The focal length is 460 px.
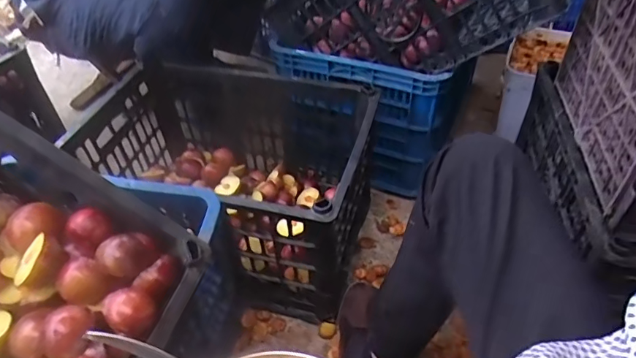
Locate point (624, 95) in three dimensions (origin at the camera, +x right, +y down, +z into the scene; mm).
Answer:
(406, -111, 605)

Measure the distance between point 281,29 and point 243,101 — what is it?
0.534 feet

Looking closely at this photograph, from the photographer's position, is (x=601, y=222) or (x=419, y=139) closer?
(x=601, y=222)

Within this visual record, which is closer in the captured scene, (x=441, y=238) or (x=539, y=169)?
(x=441, y=238)

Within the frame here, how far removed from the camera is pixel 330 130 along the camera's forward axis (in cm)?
94.6

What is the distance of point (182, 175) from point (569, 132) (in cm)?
72.1

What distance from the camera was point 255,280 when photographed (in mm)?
794

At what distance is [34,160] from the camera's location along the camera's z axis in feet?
1.507

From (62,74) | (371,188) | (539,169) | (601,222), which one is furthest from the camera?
(62,74)

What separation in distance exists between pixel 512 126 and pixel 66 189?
940mm

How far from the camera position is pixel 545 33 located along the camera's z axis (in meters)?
1.088

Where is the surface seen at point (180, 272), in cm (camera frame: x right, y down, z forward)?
(-14.2, 9.7, 47.4)

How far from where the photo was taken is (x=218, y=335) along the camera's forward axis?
0.687 meters

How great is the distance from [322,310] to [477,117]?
794 millimetres

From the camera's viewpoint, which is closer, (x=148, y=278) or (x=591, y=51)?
(x=148, y=278)

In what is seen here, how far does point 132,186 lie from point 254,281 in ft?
0.899

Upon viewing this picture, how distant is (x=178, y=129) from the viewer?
1018 millimetres

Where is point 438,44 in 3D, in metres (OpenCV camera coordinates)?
(0.213, -0.239, 0.811)

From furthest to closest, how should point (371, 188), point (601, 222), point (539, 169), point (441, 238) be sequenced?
point (371, 188) → point (539, 169) → point (601, 222) → point (441, 238)

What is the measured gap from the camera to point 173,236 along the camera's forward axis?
48.1 centimetres

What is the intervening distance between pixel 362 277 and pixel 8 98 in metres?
0.844

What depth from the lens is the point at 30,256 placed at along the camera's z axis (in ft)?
1.405

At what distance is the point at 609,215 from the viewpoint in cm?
61.4
